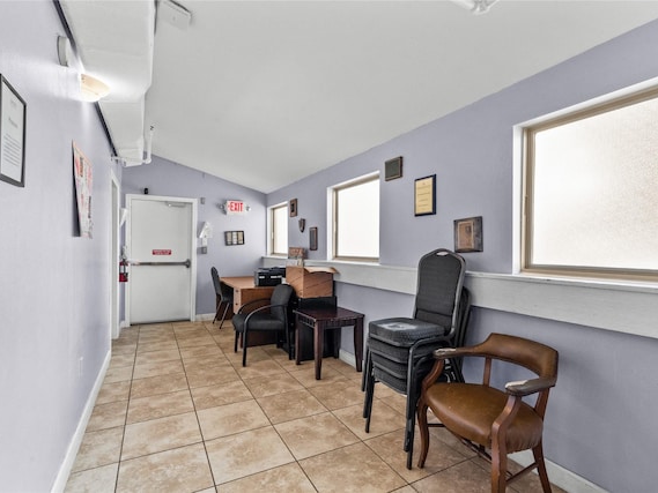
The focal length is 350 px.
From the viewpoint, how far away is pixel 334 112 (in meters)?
3.03

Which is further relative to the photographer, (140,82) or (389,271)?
(389,271)

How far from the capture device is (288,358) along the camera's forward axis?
3945mm

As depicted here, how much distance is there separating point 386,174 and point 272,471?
99.2 inches

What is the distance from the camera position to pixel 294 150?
4.09m

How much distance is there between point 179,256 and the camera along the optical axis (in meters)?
5.89

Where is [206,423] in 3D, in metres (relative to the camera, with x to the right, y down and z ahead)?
(-0.88, 1.27, 2.53)

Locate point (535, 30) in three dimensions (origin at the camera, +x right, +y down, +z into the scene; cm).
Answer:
(104, -109, 174)

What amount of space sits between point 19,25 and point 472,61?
2.14m

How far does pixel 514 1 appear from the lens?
1.60 metres

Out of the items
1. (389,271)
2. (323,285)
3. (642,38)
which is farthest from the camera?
(323,285)

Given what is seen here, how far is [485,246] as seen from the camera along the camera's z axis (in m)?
2.35

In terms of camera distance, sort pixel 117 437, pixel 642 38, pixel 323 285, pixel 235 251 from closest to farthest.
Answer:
pixel 642 38, pixel 117 437, pixel 323 285, pixel 235 251

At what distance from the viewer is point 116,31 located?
1.75 meters

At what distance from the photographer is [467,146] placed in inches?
97.9

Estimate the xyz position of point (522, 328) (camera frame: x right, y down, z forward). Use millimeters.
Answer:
(1173, 499, 2099)

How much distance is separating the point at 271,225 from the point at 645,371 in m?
5.58

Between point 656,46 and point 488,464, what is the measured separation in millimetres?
2313

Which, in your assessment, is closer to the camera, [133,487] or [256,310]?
[133,487]

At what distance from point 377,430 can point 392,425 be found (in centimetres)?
13

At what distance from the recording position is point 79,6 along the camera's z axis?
5.15 feet

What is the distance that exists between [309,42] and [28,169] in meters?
1.63

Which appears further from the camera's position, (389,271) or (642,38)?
(389,271)
